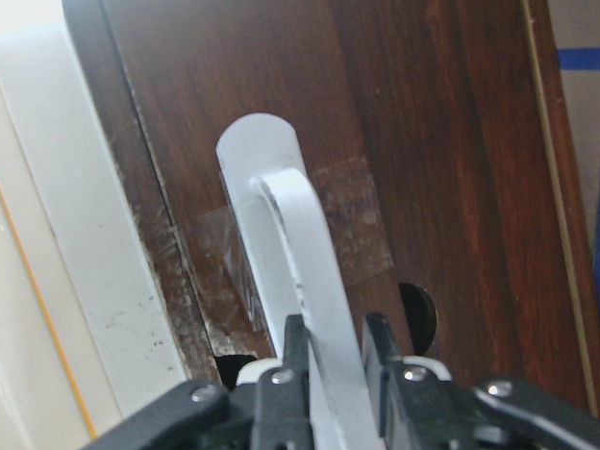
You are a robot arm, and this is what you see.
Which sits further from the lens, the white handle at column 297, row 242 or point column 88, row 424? point column 88, row 424
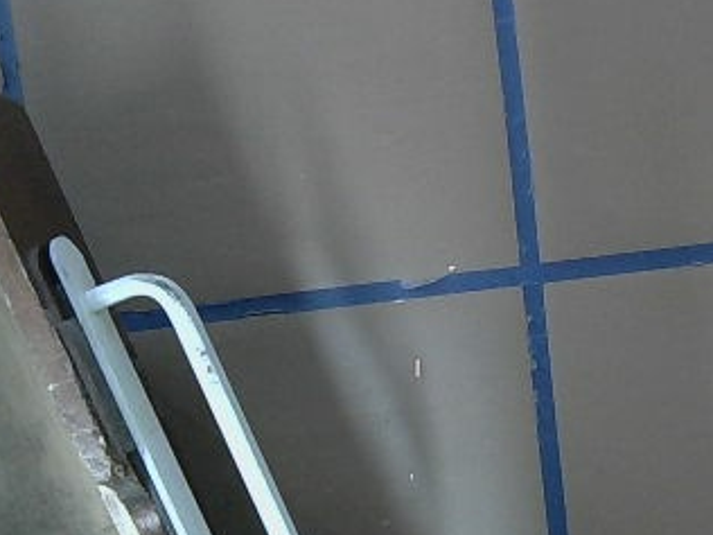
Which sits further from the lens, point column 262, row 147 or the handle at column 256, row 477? point column 262, row 147
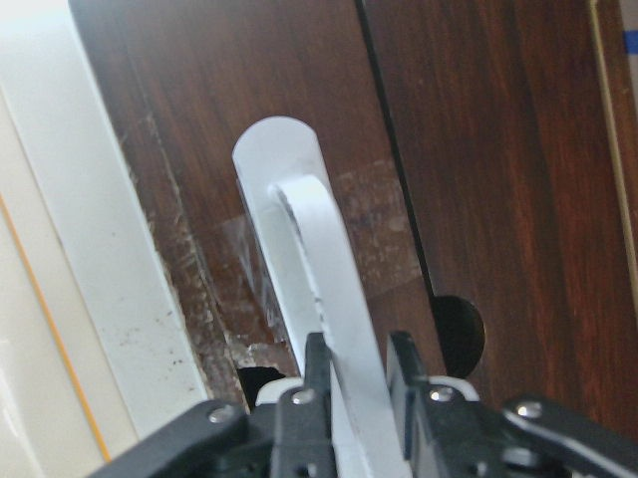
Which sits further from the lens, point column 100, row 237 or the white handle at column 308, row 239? point column 100, row 237
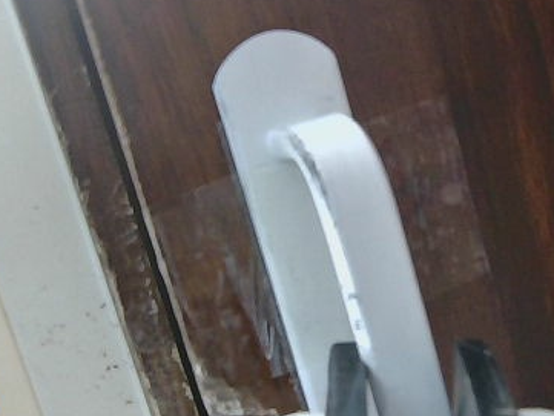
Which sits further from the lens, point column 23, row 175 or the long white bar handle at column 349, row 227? point column 23, row 175
